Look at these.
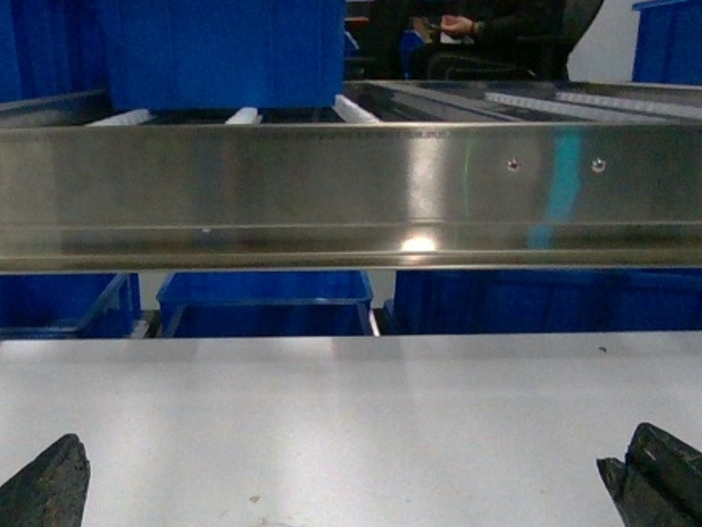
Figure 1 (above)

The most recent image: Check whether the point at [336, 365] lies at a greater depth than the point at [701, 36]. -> No.
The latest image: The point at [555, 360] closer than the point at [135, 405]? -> No.
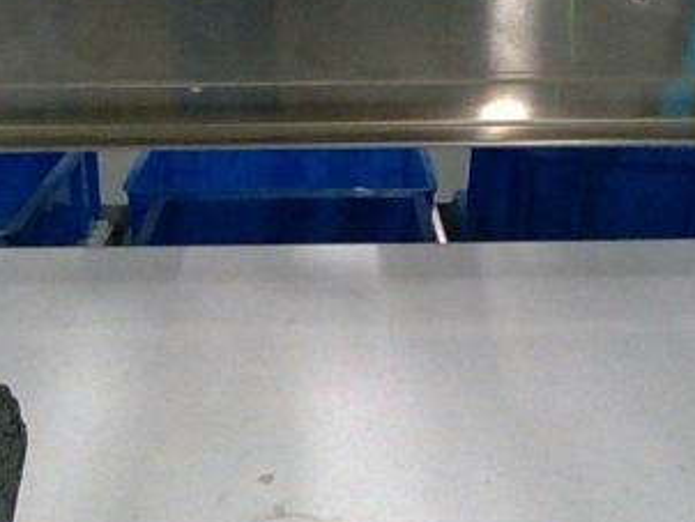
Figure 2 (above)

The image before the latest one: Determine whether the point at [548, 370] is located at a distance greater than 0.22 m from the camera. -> Yes.
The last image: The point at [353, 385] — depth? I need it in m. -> 0.436
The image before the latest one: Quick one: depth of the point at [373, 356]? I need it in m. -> 0.510
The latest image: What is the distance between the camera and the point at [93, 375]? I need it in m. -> 0.441
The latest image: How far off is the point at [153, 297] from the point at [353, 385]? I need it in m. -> 0.125
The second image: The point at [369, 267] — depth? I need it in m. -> 0.517
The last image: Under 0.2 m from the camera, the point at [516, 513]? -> No.
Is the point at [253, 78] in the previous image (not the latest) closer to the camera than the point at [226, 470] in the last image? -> No.
